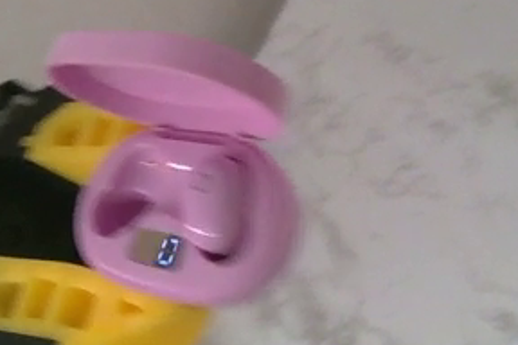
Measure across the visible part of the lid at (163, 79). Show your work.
True span: about 5.3 cm
Edges: (49, 65), (285, 94)
Apparent span = sqrt((285 - 49)^2 + (94 - 65)^2) = 238 px
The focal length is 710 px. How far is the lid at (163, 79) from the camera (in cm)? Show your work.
Distance from the camera = focal length * true span / apparent span = 710 * 5.3 / 238 = 15.8 cm
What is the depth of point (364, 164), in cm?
61.4
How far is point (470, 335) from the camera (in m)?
0.486
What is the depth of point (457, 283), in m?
0.508
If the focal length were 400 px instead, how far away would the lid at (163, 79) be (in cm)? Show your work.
Distance from the camera = focal length * true span / apparent span = 400 * 5.3 / 238 = 8.9 cm
